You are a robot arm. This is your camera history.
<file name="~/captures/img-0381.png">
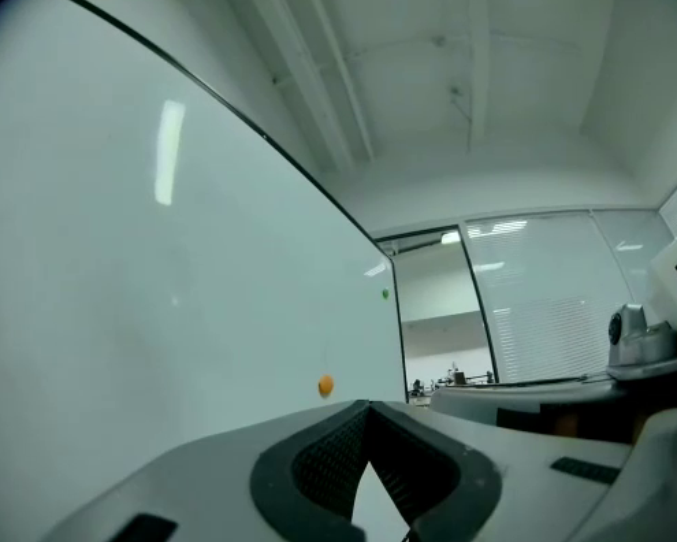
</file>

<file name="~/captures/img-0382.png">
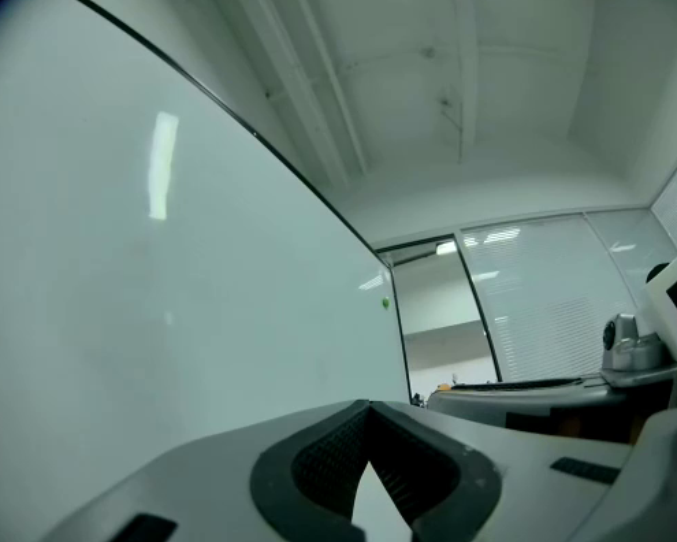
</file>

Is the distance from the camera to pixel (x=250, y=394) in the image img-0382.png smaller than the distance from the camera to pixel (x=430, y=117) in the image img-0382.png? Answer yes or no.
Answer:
yes
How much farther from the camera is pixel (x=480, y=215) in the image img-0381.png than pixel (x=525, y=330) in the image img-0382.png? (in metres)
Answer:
0.42m
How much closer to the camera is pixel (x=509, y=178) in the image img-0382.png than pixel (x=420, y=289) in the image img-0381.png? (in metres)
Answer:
1.41m
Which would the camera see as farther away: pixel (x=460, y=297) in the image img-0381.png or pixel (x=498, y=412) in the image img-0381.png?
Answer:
pixel (x=460, y=297) in the image img-0381.png
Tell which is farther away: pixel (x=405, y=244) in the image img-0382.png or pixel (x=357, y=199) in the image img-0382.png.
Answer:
pixel (x=357, y=199) in the image img-0382.png
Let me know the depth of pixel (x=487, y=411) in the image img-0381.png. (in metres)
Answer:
around 0.06m
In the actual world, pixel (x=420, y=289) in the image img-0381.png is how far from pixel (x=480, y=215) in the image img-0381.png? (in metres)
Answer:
around 1.74m
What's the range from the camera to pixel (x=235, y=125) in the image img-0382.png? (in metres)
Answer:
around 0.30m
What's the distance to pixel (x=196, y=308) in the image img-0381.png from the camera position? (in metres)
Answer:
around 0.20m
